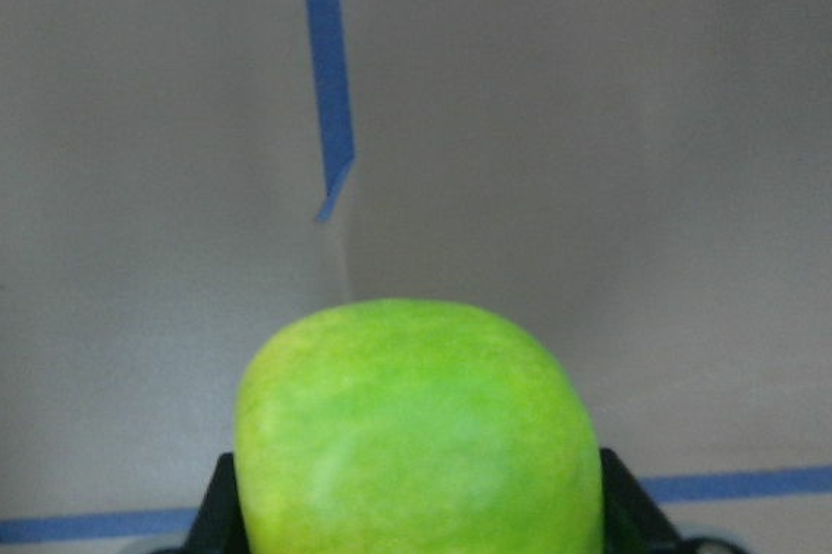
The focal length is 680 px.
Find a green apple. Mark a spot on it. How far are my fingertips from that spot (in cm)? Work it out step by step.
Where the fingertips would meet: pixel (415, 478), depth ≈ 16.0 cm
Green apple: pixel (420, 455), depth ≈ 16.0 cm
Forward = object depth − fingertip depth = 16.0 − 16.0 = 0.0 cm
Right of the fingertips ≈ 0.1 cm
Down from the fingertips ≈ -0.6 cm
Total distance = √(forward² + right² + down²) = √(0.0² + 0.1² + (-0.6)²) = 0.6 cm
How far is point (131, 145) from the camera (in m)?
0.247
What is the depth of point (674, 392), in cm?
25.3
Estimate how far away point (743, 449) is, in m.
0.255
